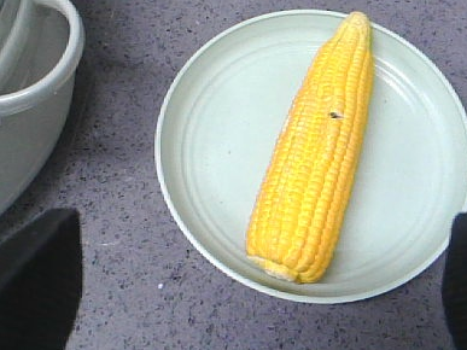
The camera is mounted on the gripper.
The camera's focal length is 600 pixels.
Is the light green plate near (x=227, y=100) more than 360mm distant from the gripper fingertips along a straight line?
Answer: no
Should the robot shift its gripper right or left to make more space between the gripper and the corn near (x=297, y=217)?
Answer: left
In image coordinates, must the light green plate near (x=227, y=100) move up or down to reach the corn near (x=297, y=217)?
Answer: down
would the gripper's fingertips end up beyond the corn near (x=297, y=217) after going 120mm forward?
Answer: no
